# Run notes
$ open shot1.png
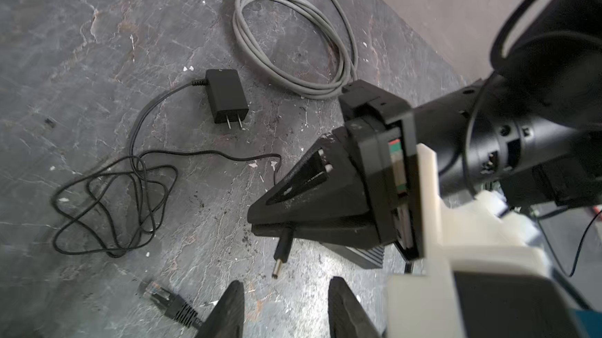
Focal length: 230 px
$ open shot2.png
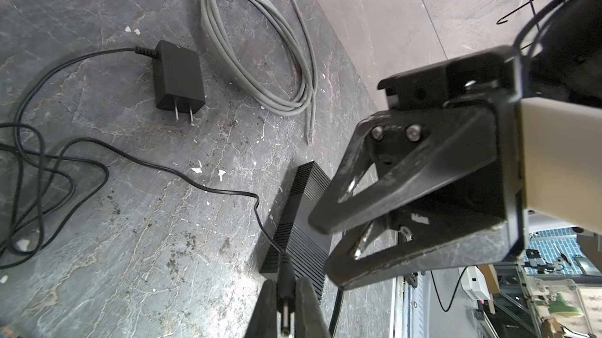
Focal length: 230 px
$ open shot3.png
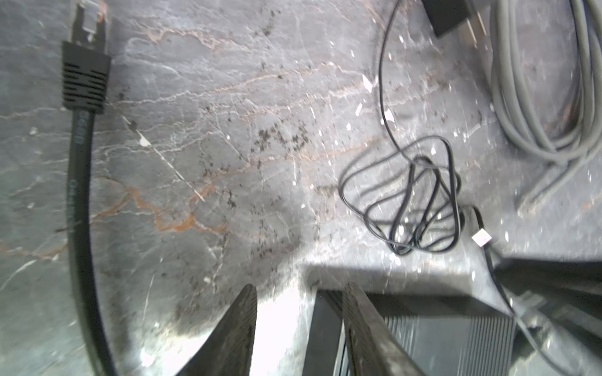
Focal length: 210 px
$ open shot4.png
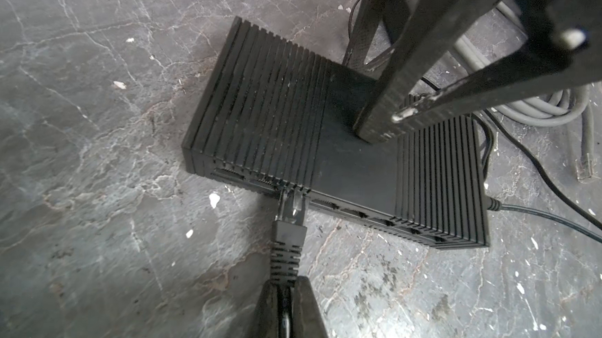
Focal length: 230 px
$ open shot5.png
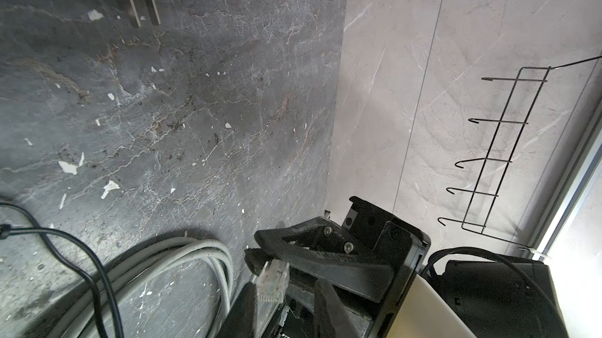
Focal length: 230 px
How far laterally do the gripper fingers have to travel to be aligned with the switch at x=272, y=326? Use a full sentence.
The lateral move that lines the hand up with the switch at x=272, y=326 is 2.2 cm left.
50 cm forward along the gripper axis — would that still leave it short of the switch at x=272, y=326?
no
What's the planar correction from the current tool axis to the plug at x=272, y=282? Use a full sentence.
The planar move that aligns the end effector with the plug at x=272, y=282 is 0.5 cm left and 0.0 cm up.
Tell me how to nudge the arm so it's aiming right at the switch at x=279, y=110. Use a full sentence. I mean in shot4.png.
The horizontal and vertical correction to target the switch at x=279, y=110 is 0.2 cm left and 6.1 cm up.
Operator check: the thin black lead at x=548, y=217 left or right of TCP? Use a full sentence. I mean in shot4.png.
To line up with the thin black lead at x=548, y=217, the gripper must shift right.
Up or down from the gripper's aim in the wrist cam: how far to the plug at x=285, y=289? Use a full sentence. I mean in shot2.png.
The vertical component of the plug at x=285, y=289's offset from the gripper axis, in the wrist image, is 1.4 cm up.
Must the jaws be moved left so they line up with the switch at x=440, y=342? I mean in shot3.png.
no
